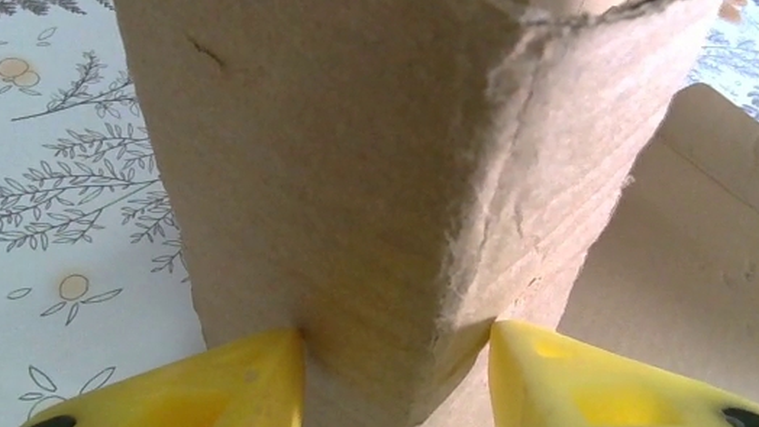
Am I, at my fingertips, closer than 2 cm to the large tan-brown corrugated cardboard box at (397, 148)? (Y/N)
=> N.
